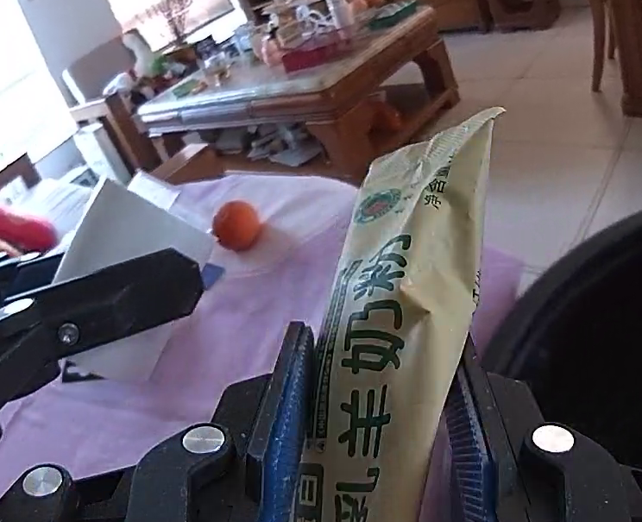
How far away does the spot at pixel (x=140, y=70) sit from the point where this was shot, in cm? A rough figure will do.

Approximately 324cm.

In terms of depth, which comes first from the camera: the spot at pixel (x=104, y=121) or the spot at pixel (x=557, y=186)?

The spot at pixel (x=557, y=186).

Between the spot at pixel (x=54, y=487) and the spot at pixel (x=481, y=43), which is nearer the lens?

The spot at pixel (x=54, y=487).

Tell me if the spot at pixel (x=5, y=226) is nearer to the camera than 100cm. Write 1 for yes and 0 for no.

0

